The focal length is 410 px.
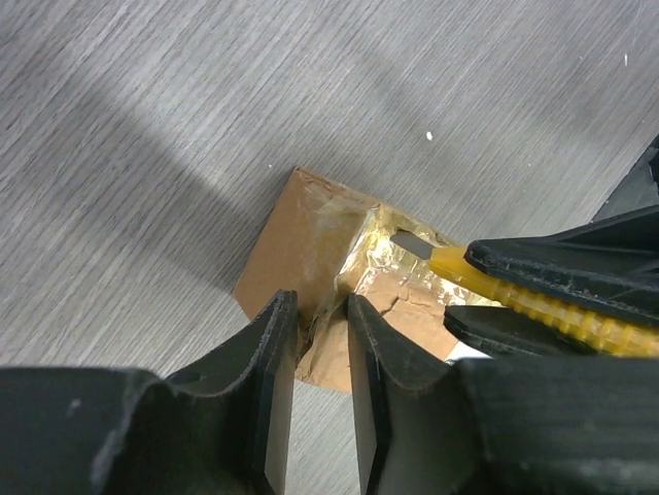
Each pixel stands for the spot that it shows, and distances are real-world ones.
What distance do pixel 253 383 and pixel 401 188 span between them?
0.591 ft

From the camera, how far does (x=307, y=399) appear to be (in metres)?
0.25

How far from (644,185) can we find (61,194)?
0.45m

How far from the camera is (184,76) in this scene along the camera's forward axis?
16.0cm

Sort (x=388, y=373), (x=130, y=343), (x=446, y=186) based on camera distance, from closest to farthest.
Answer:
(x=388, y=373), (x=130, y=343), (x=446, y=186)

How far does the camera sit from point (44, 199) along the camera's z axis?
0.494 ft

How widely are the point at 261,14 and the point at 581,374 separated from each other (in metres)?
0.18

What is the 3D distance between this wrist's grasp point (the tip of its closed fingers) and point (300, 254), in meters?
0.02

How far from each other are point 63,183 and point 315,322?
0.11m

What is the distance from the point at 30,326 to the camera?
6.41 inches

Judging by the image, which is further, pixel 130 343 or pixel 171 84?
pixel 130 343

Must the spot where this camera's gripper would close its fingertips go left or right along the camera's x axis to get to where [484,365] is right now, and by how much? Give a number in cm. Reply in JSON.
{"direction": "right", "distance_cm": 1.7}

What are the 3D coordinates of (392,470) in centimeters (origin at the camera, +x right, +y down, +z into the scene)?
(1.0, 3.7, 6.7)

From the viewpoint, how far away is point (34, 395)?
3.2 cm

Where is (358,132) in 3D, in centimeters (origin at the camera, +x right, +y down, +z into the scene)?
(1.4, -6.0, 20.6)

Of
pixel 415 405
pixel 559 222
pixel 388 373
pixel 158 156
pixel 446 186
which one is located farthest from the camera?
pixel 559 222

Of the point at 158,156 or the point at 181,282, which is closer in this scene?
the point at 158,156

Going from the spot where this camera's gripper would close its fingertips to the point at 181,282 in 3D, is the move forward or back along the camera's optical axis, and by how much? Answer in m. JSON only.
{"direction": "forward", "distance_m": 0.039}

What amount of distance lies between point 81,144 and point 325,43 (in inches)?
4.36

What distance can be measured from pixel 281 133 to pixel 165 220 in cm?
6.5

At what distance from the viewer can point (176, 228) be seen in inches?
7.01

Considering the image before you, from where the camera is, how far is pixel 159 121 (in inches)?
6.31

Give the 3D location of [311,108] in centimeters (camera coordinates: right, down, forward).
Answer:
(-0.9, -6.6, 18.9)

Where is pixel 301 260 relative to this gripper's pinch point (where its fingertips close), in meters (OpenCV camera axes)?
(-0.008, -0.014, 0.005)

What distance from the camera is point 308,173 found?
0.589 feet

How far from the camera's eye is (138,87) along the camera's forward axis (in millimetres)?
153

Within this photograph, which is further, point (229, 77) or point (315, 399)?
point (315, 399)
